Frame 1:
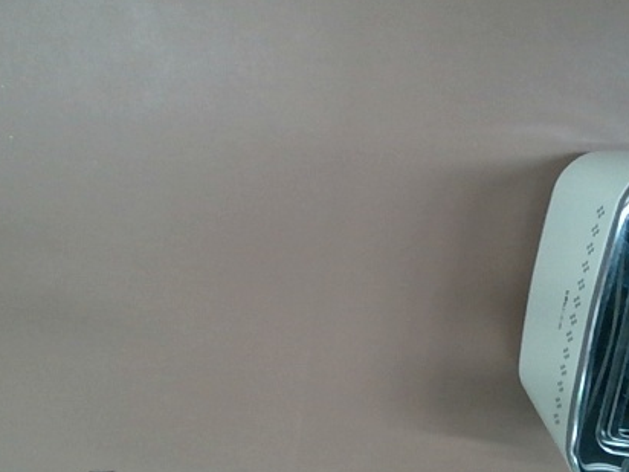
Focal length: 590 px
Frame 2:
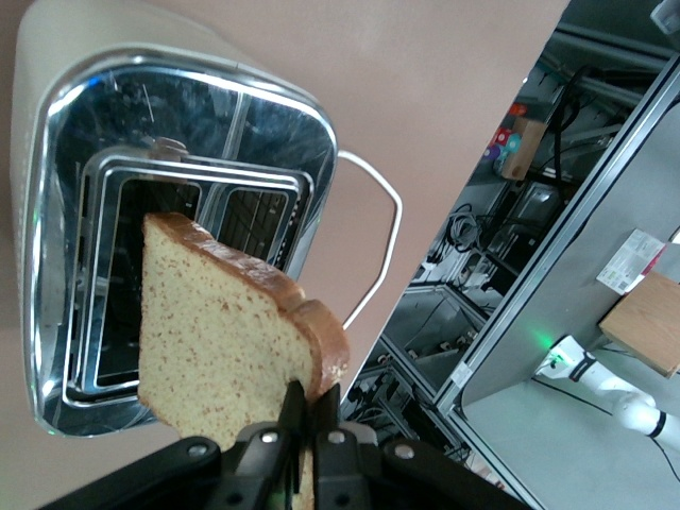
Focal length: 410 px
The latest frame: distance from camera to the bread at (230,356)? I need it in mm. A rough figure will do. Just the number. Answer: 175
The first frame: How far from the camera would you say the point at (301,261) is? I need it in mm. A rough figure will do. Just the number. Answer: 585
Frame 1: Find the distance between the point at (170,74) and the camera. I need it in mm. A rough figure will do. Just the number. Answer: 570
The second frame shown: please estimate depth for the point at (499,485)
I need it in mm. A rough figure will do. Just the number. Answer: 1384
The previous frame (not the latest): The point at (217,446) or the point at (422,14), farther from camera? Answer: point at (217,446)
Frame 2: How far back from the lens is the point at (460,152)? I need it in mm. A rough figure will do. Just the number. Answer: 608
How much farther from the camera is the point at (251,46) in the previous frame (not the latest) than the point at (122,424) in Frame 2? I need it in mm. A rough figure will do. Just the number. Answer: 284
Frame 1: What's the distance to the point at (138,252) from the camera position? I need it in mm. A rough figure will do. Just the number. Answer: 601
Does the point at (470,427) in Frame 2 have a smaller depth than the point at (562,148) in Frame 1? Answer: no
